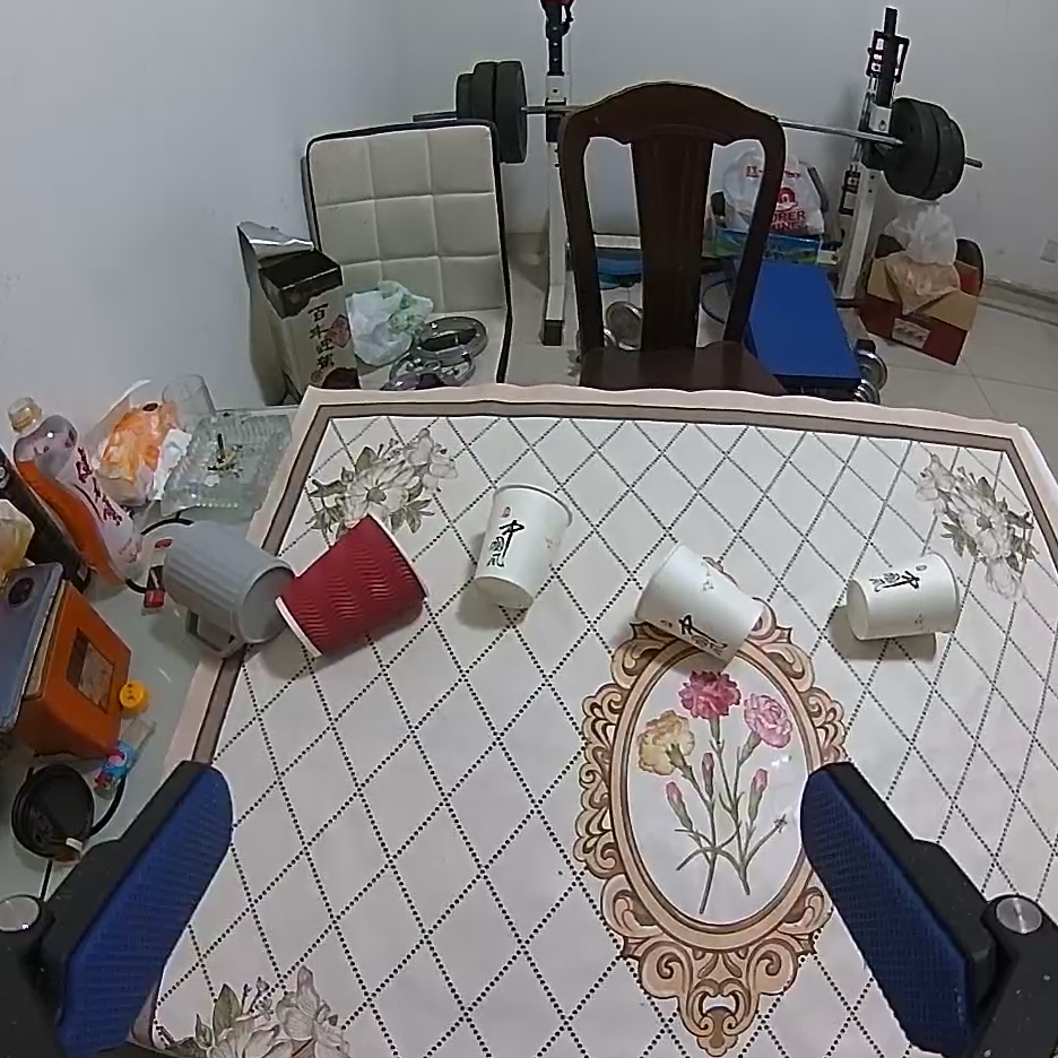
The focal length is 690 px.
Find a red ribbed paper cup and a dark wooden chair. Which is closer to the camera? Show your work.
Red ribbed paper cup: at (353, 586), depth ≈ 55.0 cm
Dark wooden chair: at (669, 239), depth ≈ 118.8 cm
Compare the depths: 55.0 < 118.8
Closer: red ribbed paper cup
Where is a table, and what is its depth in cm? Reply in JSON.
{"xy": [462, 849], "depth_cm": 47.7}
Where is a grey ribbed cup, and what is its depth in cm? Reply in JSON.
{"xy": [225, 589], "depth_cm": 54.6}
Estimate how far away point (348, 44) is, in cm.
135.1
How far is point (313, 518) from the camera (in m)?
0.685
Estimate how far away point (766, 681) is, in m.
0.541
